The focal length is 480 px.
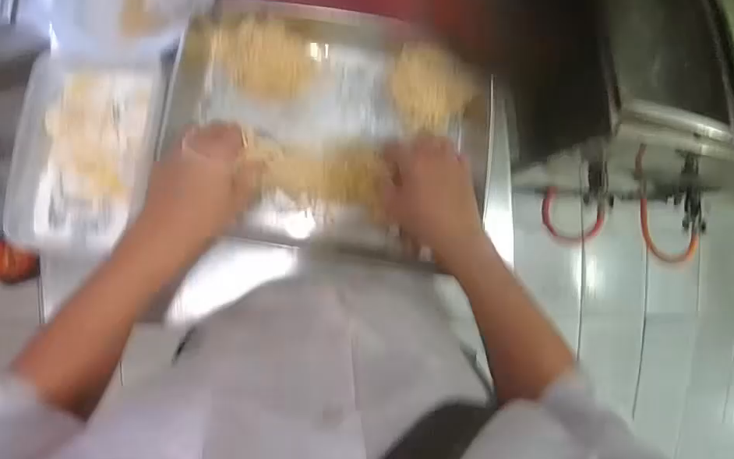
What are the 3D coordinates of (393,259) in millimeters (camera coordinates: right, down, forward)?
(31, 34, 561)

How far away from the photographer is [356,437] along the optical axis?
0.696ft

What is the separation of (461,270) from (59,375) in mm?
358

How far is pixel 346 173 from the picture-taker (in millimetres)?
536

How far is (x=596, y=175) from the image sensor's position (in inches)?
38.23

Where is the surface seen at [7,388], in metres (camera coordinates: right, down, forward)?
(-0.275, 0.117, 0.279)

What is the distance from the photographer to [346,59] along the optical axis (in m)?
0.57

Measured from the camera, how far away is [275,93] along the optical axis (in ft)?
1.77

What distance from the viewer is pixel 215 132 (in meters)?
0.40

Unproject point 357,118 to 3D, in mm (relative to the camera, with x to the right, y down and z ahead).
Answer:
(-8, -130, 556)

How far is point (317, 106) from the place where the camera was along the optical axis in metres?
0.55

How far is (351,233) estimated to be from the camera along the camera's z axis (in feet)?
1.78

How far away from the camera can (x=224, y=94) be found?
54.2cm
